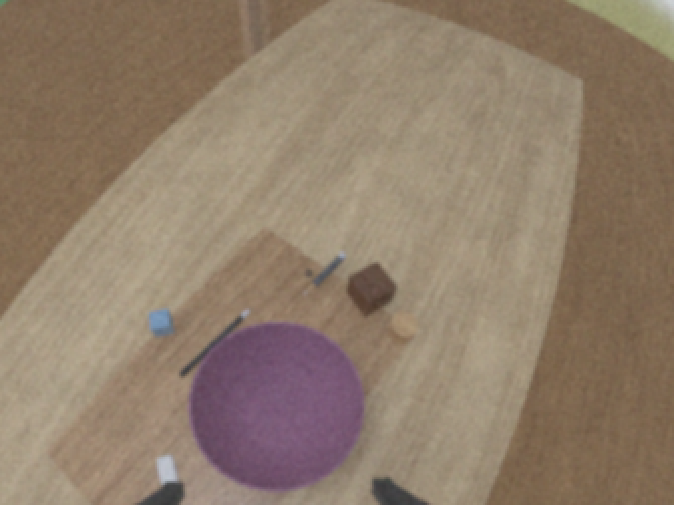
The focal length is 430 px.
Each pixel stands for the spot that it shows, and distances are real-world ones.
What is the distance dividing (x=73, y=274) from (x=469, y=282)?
592 millimetres

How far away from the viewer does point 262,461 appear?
0.440 metres

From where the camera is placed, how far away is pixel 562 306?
54.33 inches

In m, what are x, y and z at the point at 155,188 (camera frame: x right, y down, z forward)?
(-0.295, -0.116, 0.677)

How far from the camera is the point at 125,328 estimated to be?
532 millimetres

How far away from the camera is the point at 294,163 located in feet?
2.368

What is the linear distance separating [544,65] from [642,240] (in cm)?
106.3

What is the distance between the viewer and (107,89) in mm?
1921

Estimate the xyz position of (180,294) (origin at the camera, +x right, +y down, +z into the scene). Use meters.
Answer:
(-0.215, 0.054, 0.567)

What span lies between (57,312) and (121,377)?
0.518 feet

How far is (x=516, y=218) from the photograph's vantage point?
0.700 m

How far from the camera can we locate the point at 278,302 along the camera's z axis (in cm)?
57.1

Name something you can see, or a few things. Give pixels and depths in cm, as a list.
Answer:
- plug (167, 469): 42.3 cm
- cylinder (403, 326): 53.8 cm
- pen (232, 326): 53.7 cm
- bowl (276, 407): 48.7 cm

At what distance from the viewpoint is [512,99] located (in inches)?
35.91
